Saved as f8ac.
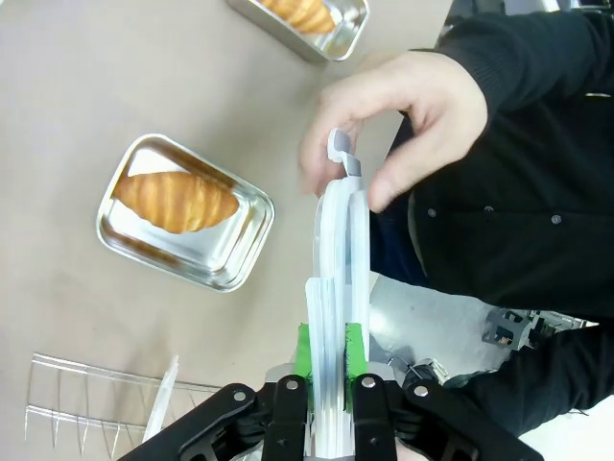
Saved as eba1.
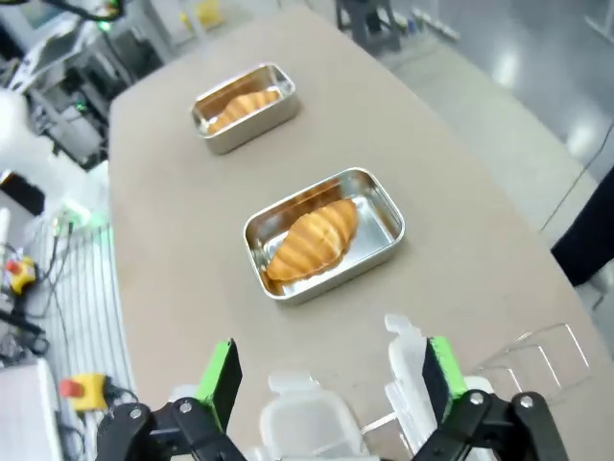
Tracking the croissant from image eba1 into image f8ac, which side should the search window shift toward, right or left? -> left
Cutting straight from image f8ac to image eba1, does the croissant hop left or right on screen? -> right
